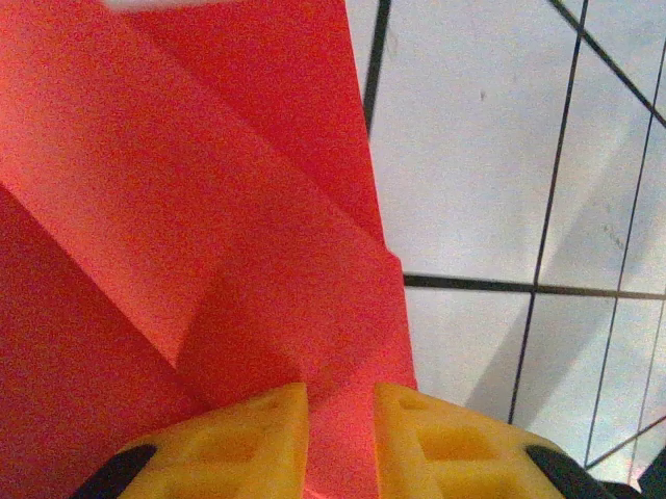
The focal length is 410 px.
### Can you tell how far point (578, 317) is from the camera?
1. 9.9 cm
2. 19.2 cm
2.

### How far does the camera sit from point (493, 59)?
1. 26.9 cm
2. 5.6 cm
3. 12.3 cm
3.

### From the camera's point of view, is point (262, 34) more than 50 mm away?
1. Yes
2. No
1.

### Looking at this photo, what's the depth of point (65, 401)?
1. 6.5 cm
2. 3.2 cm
1.

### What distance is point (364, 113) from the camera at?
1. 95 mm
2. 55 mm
1.

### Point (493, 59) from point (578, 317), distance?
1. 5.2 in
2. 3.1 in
1.

